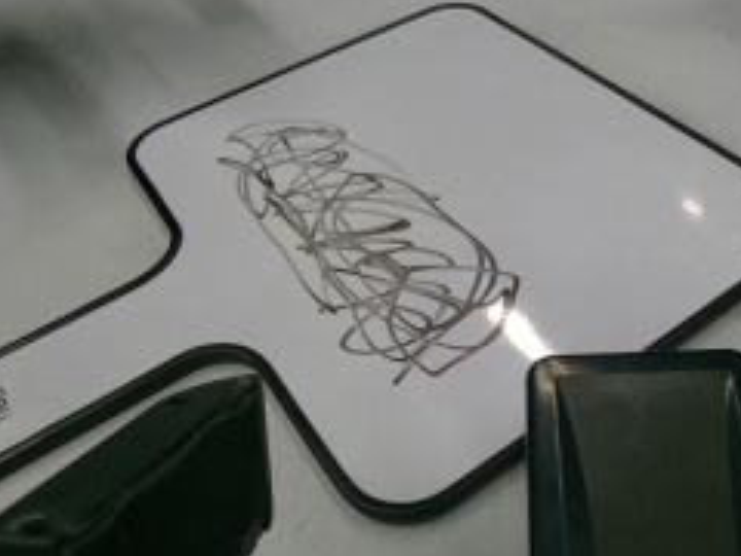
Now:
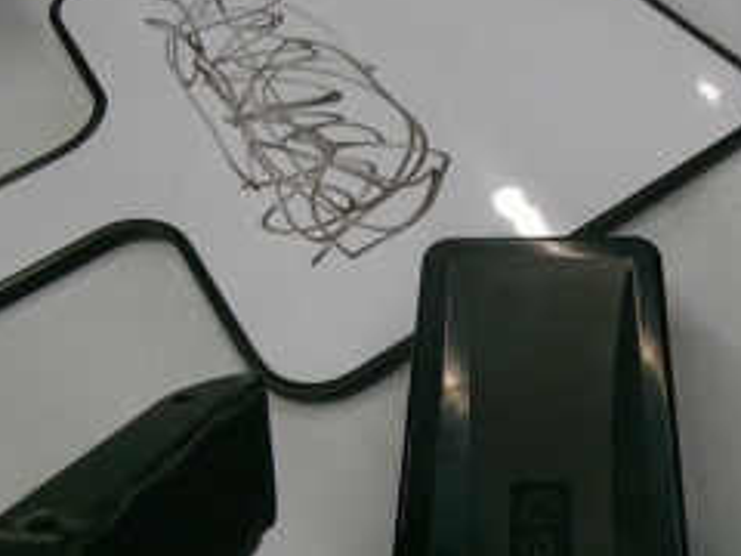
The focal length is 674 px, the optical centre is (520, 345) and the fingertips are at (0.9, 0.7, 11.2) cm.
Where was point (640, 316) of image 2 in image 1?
out of view
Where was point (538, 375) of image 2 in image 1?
[655, 486]
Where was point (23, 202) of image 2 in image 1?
[103, 330]
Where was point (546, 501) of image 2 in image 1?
out of view
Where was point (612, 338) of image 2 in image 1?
[724, 447]
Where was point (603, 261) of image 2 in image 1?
[702, 372]
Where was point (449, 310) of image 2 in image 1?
[557, 425]
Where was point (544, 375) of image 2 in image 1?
[662, 486]
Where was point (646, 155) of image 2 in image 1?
[706, 273]
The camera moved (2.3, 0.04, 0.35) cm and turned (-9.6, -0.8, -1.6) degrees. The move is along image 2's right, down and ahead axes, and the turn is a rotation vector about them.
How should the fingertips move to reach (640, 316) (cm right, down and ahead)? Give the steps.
Same point in image 1: out of view, so can't triangulate
Depth ≈ 12.7 cm
Right of the camera = (x − centre x) × depth ÷ focal length = (640 − 520) × 12.7 ÷ 674 = 2.3 cm
Down from the camera = (y − centre y) × depth ÷ focal length = (316 − 345) × 12.7 ÷ 674 = -0.5 cm
From the fingertips = (right, down, depth) − fingertips = (2.3, -0.5, 12.7) − (0.9, 0.7, 11.2) = (1.4, -1.2, 1.5) cm
Between the fingers? no
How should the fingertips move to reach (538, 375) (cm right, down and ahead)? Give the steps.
Same point in image 1: (655, 486)
Lens distortion: small
Without the rotation = (655, 486) rotated by (9.6, 0.8, 1.6) degrees = (660, 375)
Disparity in x = 660 − 538 = 122 px
Pixels from centre = 660 − 520 = 140 px
Depth = (focal length × move right − pixels from centre × move ahead) ÷ disparity = (674 × 2.3 − 140 × 0.35) ÷ 122 = (1550.2 − 49) ÷ 122 = 1501.2 ÷ 122 = 12.3 cm
Right of the camera = (x − centre x) × depth ÷ focal length = (538 − 520) × 12.3 ÷ 674 = 0.3 cm
Down from the camera = (y − centre y) × depth ÷ focal length = (375 − 345) × 12.3 ÷ 674 = 0.5 cm
From the fingertips = (right, down, depth) − fingertips = (0.3, 0.5, 12.3) − (0.9, 0.7, 11.2) = (-0.6, -0.2, 1.1) cm
Between the fingers? maybe
